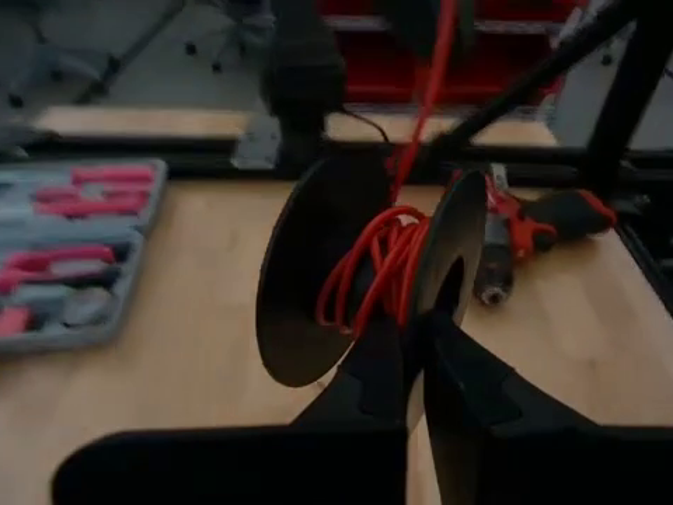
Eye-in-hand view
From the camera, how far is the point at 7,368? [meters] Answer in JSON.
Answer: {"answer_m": 0.367}
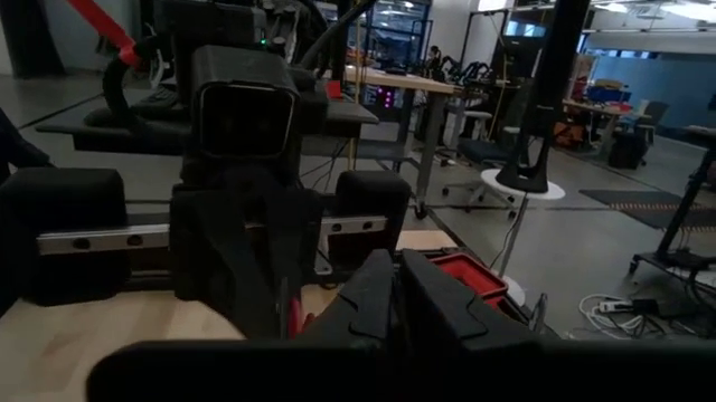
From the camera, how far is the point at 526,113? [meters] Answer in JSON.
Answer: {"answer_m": 1.684}
